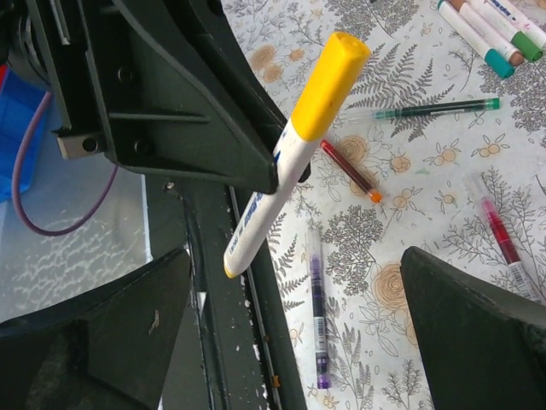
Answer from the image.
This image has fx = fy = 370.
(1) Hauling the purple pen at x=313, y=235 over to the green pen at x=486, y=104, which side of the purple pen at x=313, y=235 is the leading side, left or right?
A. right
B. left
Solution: A
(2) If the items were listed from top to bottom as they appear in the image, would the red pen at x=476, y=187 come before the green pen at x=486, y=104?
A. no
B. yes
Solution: A
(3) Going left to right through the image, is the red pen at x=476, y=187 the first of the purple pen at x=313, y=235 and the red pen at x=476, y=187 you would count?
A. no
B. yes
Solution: A
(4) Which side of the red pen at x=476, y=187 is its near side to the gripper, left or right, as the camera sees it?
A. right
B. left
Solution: B
